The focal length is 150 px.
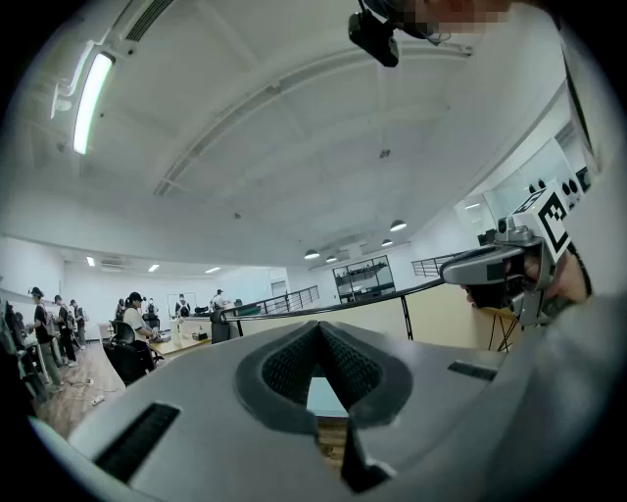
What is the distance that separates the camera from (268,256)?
4988 millimetres

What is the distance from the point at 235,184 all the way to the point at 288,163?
1.234 meters

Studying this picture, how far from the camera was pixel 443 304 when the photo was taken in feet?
3.179

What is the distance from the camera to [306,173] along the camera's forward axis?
300.6 cm

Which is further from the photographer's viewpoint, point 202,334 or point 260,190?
point 260,190

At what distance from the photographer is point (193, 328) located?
1.805 meters

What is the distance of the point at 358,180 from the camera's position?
348.3cm

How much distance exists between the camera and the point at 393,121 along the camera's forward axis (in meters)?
1.971

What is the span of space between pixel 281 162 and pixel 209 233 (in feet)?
7.605

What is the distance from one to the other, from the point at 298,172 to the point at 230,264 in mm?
2820

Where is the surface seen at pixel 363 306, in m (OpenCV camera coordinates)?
(0.416, 0.493, 1.198)

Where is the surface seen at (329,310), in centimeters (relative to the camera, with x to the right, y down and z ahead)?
(12.7, 55.8, 129.2)

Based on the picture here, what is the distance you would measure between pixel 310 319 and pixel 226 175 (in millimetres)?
2995

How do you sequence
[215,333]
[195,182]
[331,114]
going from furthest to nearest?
1. [195,182]
2. [331,114]
3. [215,333]

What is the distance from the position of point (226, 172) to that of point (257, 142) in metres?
0.877

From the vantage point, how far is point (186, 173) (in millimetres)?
2031

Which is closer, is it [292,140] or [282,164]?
[292,140]

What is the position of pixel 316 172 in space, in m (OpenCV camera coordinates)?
(0.026, -1.708, 3.044)

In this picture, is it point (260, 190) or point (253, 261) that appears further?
point (253, 261)

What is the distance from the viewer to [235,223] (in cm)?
382.2

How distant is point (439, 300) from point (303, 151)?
3010mm

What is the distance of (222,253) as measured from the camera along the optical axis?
3345 mm

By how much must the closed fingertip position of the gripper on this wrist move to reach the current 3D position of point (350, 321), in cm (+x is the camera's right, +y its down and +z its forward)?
(29.7, 58.2, 110.6)

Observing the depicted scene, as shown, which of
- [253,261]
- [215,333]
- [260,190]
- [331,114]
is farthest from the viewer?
[253,261]

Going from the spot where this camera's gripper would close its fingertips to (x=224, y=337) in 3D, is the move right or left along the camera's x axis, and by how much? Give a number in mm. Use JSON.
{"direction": "left", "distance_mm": 1072}

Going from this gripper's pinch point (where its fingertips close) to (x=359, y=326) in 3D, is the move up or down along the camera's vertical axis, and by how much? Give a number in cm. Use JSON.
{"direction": "down", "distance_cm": 61.8}

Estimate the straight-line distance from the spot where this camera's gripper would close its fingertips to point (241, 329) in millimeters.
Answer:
1996
